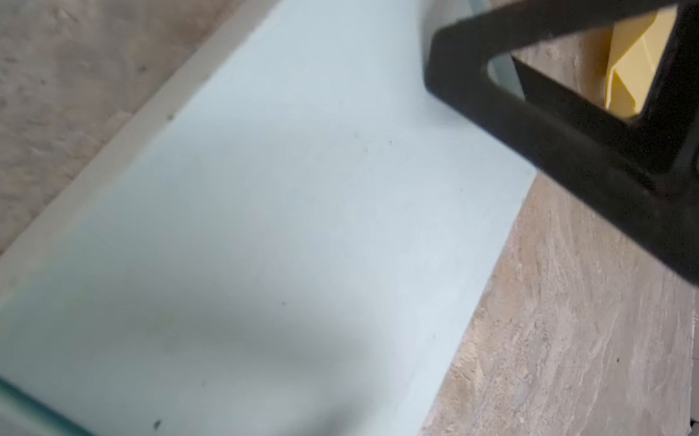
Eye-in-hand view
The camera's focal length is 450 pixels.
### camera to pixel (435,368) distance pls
12.8 cm

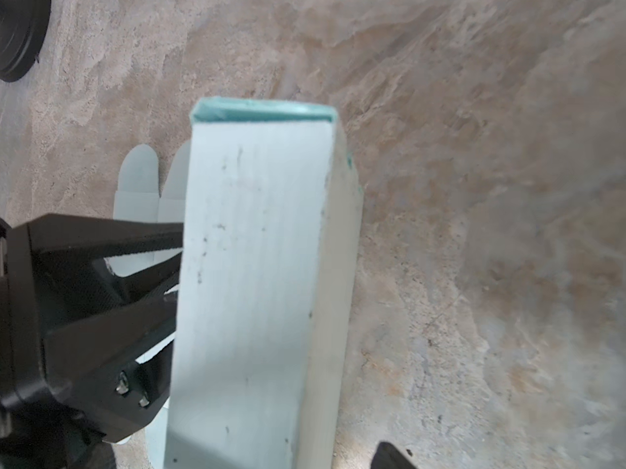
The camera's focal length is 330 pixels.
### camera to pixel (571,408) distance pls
15.6 cm

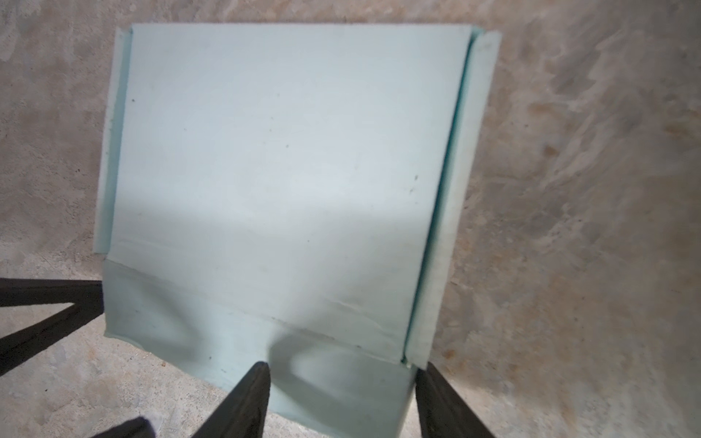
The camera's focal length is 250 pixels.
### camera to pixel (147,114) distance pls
11.1 cm

